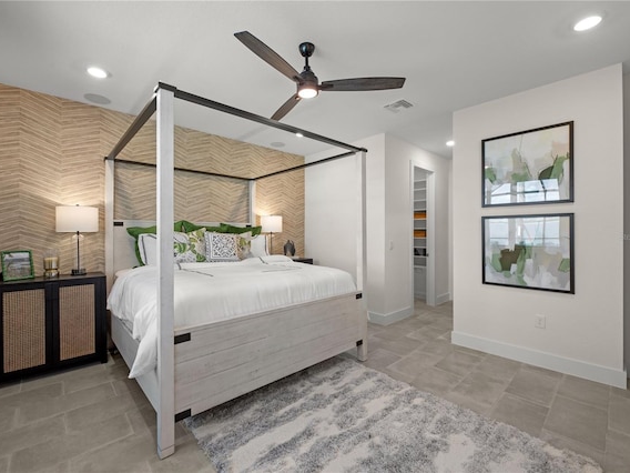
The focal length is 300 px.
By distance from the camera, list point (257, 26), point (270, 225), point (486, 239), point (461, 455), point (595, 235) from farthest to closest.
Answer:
point (270, 225) → point (486, 239) → point (595, 235) → point (257, 26) → point (461, 455)

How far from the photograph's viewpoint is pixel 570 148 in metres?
2.75

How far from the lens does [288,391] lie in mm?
2300

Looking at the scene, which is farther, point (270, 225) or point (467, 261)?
point (270, 225)

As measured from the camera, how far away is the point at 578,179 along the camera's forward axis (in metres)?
2.72

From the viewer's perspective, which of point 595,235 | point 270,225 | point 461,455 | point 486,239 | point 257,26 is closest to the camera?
point 461,455

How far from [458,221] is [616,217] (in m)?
1.24

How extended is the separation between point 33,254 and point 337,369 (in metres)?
3.09

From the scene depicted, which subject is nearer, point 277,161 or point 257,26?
point 257,26

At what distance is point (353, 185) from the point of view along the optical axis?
4.55 metres

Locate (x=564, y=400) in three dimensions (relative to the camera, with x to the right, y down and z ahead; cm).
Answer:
(185, 122, 230)

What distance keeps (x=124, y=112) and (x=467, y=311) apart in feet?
14.7

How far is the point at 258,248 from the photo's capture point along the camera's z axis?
393cm

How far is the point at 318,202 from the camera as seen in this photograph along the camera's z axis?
5049 mm

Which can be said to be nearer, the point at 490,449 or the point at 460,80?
the point at 490,449

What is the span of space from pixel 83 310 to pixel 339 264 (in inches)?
129

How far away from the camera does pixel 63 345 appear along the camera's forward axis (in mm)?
2546

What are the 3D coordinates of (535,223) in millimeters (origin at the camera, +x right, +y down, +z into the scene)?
(2086, -121, 2924)

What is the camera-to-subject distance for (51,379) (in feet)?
8.03

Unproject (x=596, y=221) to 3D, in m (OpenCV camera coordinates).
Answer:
(2.39, -0.13, 2.64)

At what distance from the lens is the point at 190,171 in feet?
12.4

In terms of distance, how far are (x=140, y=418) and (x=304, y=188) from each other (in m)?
4.03

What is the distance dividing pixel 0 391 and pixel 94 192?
1.90 meters
